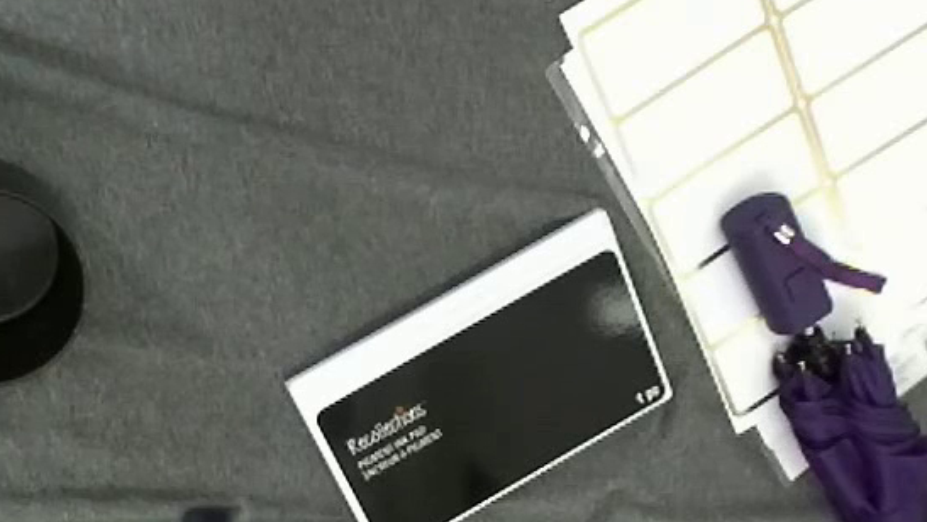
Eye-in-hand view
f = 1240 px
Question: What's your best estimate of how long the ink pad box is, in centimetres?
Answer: Estimated 19 cm.

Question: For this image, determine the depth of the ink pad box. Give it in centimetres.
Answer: Approximately 68 cm.

